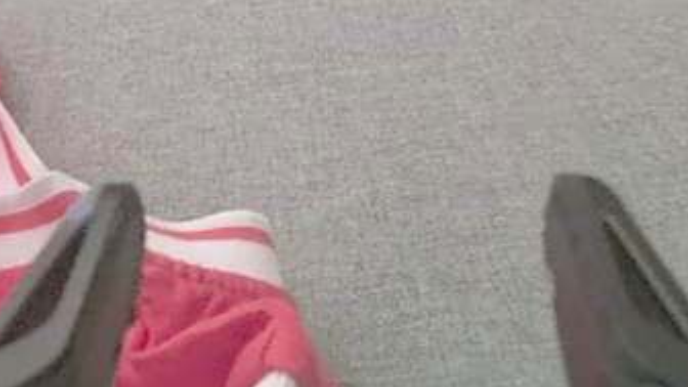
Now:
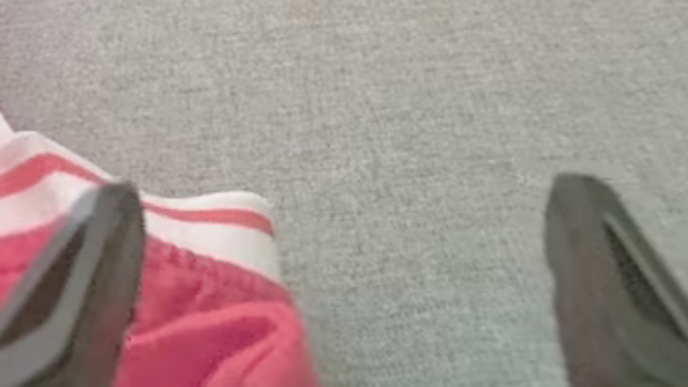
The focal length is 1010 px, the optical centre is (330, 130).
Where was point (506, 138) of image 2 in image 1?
[492, 166]
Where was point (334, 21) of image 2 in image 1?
[335, 65]
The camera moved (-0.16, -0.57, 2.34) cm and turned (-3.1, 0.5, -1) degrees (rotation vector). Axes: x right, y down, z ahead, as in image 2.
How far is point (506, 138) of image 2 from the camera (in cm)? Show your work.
In image 1: (492, 166)
Lens distortion: small
Without the rotation = (492, 166) rotated by (3.1, -0.5, 1) degrees = (483, 114)
Disparity in y = 114 - 138 = -24 px
Pixels from centre = 114 - 130 = -16 px
Depth = (focal length * move down - pixels from centre * move ahead) / disparity = (1010 * (-0.57) - (-16) * 2.34) / (-24) = (-575.7 - (-37.44)) / (-24) = -538.26 / (-24) = 22.4 cm
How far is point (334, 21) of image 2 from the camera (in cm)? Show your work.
In image 1: (335, 65)
Lens distortion: small
Without the rotation = (335, 65) rotated by (3.1, -0.5, 1) degrees = (328, 10)
Disparity in y = 10 - 21 = -11 px
Pixels from centre = 10 - 130 = -120 px
Depth = (focal length * move down - pixels from centre * move ahead) / disparity = (1010 * (-0.57) - (-120) * 2.34) / (-11) = (-575.7 - (-280.8)) / (-11) = -294.9 / (-11) = 26.8 cm
